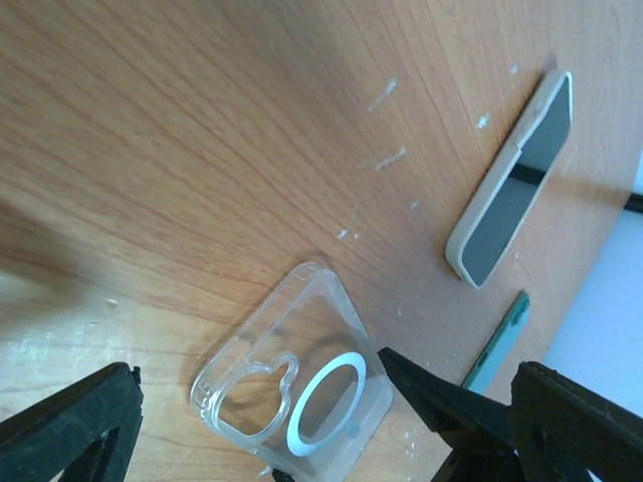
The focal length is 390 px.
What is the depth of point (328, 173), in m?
0.15
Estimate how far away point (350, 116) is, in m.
0.15
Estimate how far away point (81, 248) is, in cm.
9.9
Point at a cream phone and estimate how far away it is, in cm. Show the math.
Location: (485, 230)
Opposite edges: (459, 275), (572, 82)
Size in pixels = sqrt((572 - 459)^2 + (275 - 82)^2) = 224 px
True size: about 15.4 cm
Distance = focal length * true size / size in pixels = 390 * 15.4 / 224 = 26.8 cm
